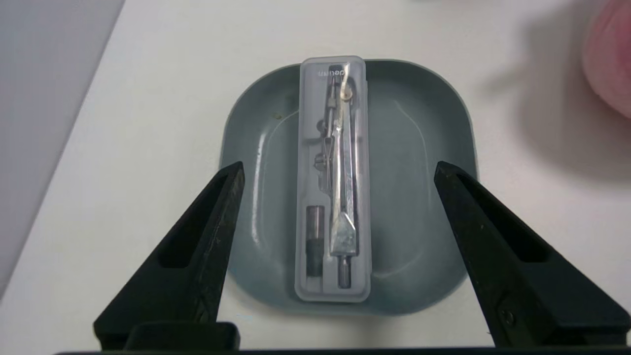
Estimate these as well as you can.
1. Give me the range from the camera to pixel <338, 151>. In millimeters, please. No need to be exact.
Looks like 166 mm.
2. Tell me if pixel <523, 77> is nearer to the camera than 80 mm.
no
3. For this image, determine the depth of pixel <89, 115>. In millimeters, please. No need to be exact.
That's 244 mm.
4. How far from the camera would you say pixel <317, 184> is, in millimeters? No need to be exact.
Approximately 165 mm.
5. the camera and pixel <561, 80> more than 95 mm apart?
yes
6. Depth reading at pixel <514, 50>, in millimeters? No need to be exact.
It's 201 mm away.
